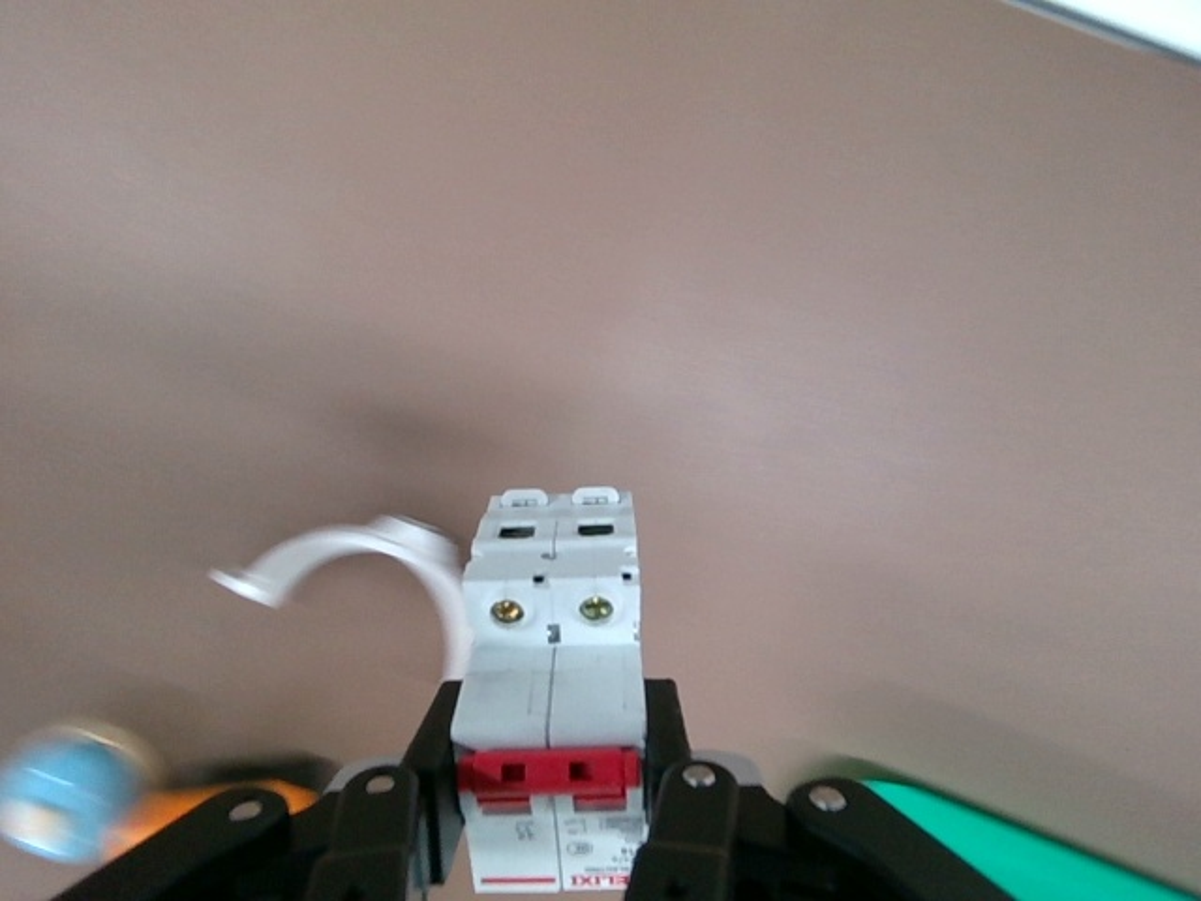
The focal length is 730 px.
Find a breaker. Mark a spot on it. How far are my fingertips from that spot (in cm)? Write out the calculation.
Where the fingertips would meet: at (557, 718), depth ≈ 16.4 cm
Breaker: at (548, 731), depth ≈ 13.2 cm
Ahead = object depth − fingertip depth = 13.2 − 16.4 = -3.2 cm
Right of the fingertips ≈ 0.1 cm
Down from the fingertips ≈ -0.9 cm
Total distance = √(ahead² + right² + down²) = √((-3.2)² + 0.1² + (-0.9)²) = 3.3 cm
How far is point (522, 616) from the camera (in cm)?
14.7
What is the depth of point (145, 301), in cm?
37.0
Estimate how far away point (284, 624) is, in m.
0.383
